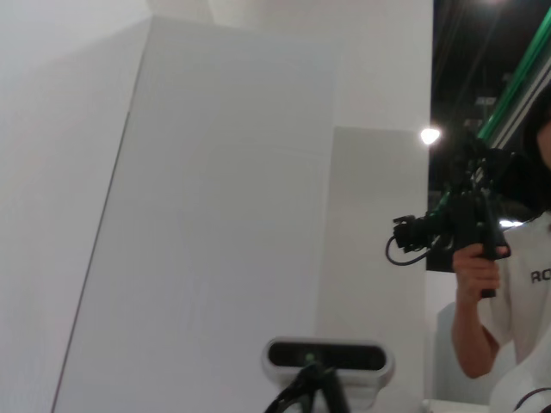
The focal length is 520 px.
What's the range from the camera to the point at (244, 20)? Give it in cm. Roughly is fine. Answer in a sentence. Measured from the camera, the point at (244, 20) is 186 cm away.
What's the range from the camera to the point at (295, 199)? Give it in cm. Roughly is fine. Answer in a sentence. Measured from the camera, the point at (295, 199) is 92 cm away.
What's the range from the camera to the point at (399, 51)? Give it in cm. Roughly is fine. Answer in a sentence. Measured from the camera, the point at (399, 51) is 206 cm away.
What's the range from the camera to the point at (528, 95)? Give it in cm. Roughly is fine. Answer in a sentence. Measured from the camera, the point at (528, 95) is 314 cm away.
